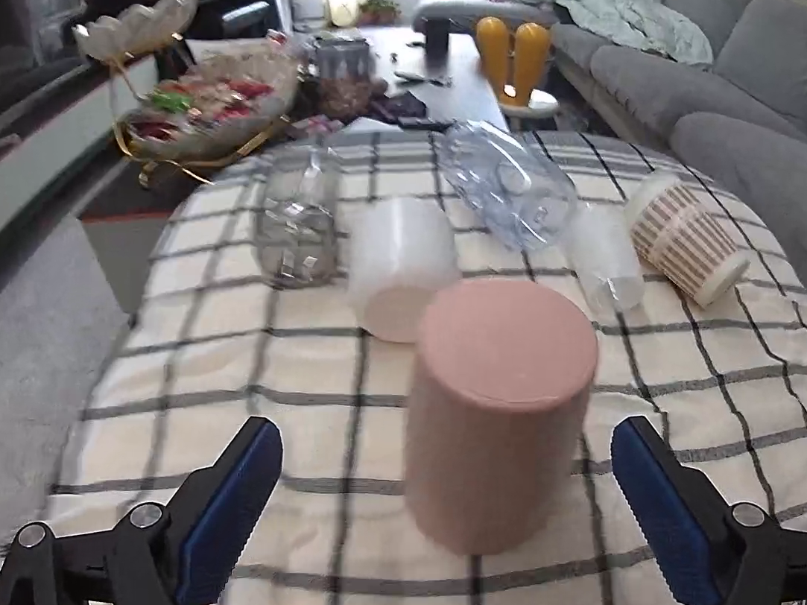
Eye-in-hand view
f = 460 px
Question: In the real world, how wide is the white cup at (404,241)? (in m) No need to be exact.
Answer: 0.06

Question: depth check: the pink cup at (507,352) vs the white cup at (404,241), which is farther
Answer: white cup

Question: How far does the camera sit from the paper cup at (676,238)? (in m) No need to be exact.
Answer: 0.29

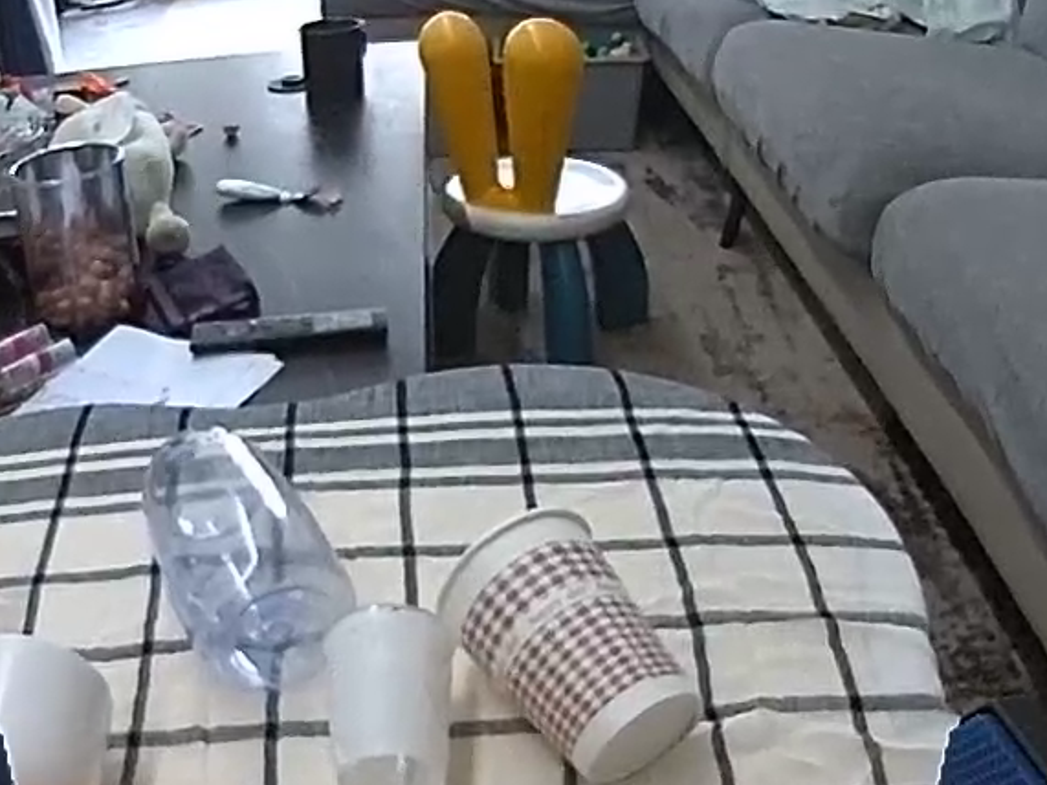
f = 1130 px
Question: In the real world, how wide is the patterned paper cup at (534,604)? (in m) No need to be exact.
Answer: 0.06

Question: How far does the camera sit from the patterned paper cup at (534,604)? (in m) No need to be exact.
Answer: 0.41

